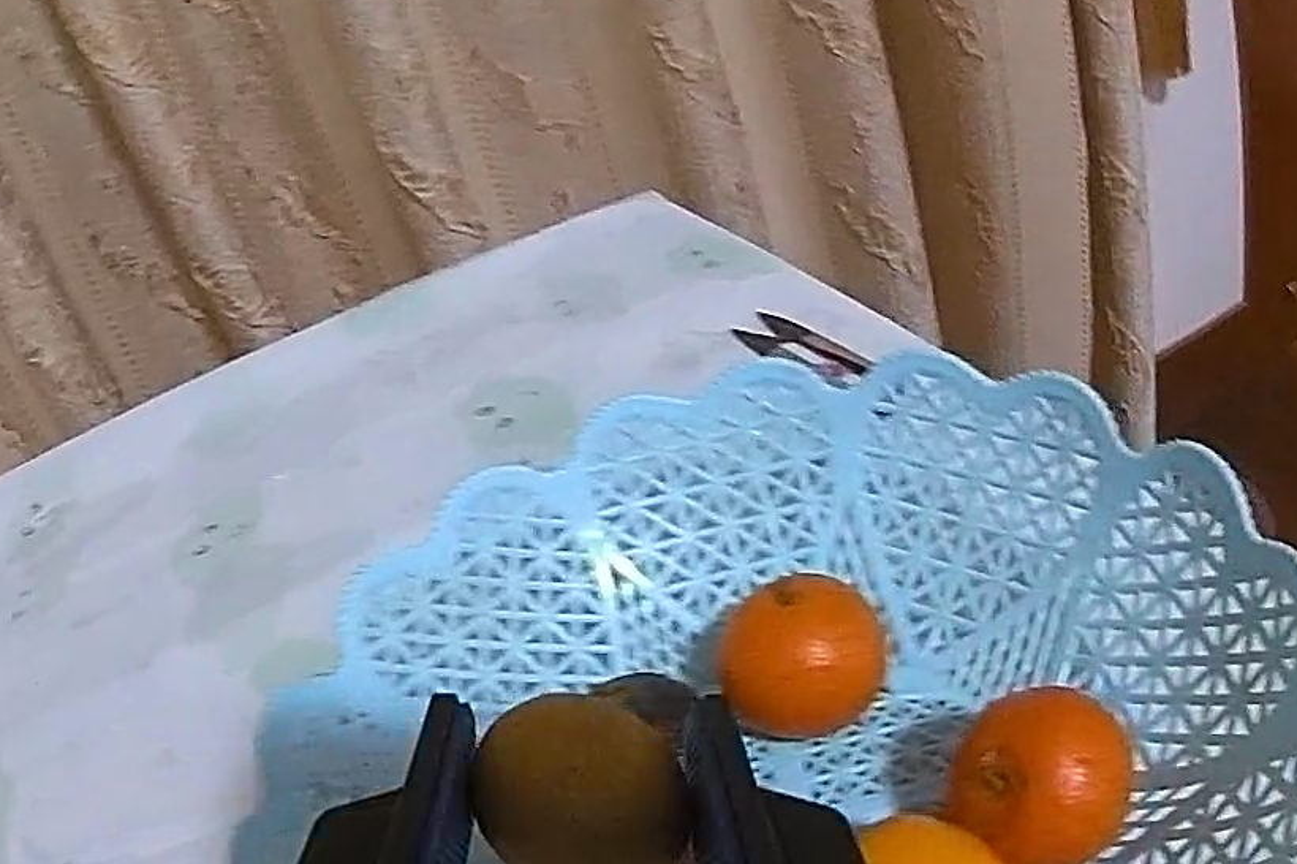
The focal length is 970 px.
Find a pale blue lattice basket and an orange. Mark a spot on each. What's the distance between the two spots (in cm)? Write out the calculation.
Pale blue lattice basket: at (1017, 549), depth ≈ 21.7 cm
Orange: at (805, 657), depth ≈ 20.5 cm
Gap in the image plane ≈ 6.1 cm
Depth gap = 21.7 − 20.5 = 1.2 cm
Distance = √(gap in the image plane² + depth gap²) = √(6.1² + 1.2²) = 6.2 cm
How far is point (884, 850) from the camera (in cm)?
15.4
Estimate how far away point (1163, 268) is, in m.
1.131
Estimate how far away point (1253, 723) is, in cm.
14.3
